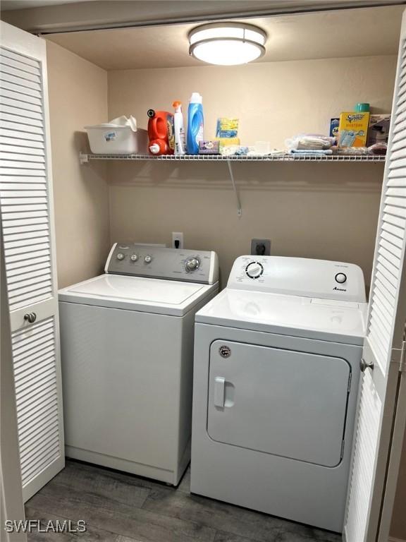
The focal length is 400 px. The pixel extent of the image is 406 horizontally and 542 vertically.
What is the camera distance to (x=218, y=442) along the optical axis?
185cm

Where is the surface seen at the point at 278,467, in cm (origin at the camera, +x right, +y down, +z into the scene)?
(33, 86, 177)

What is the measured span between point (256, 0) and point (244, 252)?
1.32 metres

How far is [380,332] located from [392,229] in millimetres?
329

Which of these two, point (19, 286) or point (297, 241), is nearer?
point (19, 286)

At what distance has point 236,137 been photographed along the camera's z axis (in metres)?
2.17

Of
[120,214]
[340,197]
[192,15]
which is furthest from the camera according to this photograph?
[120,214]

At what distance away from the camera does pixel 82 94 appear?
90.0 inches

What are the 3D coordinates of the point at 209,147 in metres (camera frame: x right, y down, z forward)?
(0.04, -0.66, 2.14)

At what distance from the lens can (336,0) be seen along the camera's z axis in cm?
143

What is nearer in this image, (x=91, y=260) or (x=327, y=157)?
(x=327, y=157)

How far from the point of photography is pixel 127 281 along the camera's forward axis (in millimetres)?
2305

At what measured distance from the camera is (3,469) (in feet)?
2.22

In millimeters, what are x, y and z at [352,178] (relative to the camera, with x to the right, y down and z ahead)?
(811, -502, 2191)

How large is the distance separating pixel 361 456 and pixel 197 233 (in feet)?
5.00

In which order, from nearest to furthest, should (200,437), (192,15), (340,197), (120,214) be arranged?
(192,15) → (200,437) → (340,197) → (120,214)

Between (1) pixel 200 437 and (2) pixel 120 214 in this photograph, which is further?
(2) pixel 120 214

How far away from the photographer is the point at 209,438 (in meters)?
1.86

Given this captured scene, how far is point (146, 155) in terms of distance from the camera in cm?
223

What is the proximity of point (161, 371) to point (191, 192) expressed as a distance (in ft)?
3.70

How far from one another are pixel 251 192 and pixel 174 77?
816mm

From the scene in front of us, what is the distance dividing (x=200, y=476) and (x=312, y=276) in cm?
113

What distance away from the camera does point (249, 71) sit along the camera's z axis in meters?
2.26
